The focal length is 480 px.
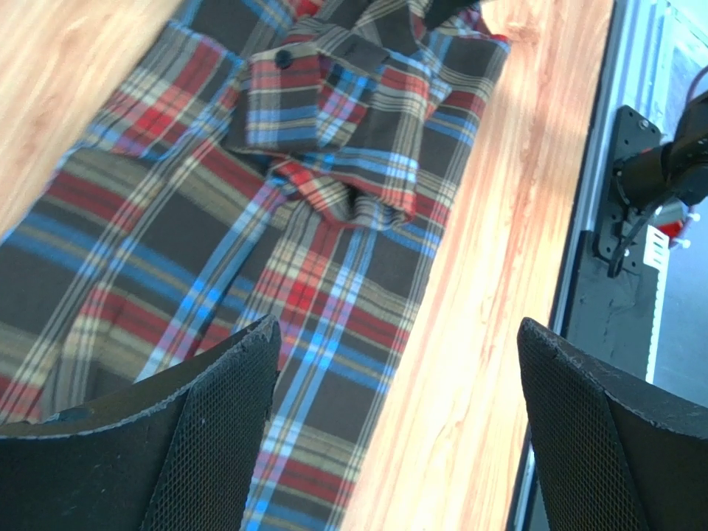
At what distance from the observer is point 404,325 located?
37.9 cm

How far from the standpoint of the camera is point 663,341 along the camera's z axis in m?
0.51

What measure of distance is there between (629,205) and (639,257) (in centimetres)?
6.1

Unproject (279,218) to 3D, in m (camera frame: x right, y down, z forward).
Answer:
(-0.053, -0.034, 0.353)

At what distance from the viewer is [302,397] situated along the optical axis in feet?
1.13

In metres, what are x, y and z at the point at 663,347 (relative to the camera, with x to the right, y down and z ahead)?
(0.348, 0.093, 0.504)

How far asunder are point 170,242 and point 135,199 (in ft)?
0.11

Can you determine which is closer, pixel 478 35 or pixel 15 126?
pixel 15 126

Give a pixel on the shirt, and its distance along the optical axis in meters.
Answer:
(254, 200), 0.350 meters

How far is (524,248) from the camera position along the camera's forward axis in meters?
0.46

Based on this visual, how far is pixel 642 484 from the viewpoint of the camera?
0.07 m

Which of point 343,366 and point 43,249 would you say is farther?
point 343,366

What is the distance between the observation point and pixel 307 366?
34.6cm

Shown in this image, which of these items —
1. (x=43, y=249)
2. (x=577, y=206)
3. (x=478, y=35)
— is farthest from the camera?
(x=577, y=206)

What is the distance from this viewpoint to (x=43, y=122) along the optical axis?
334 mm

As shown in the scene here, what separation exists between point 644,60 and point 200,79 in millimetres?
547

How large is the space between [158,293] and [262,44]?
0.679 ft

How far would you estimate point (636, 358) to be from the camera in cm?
48.5
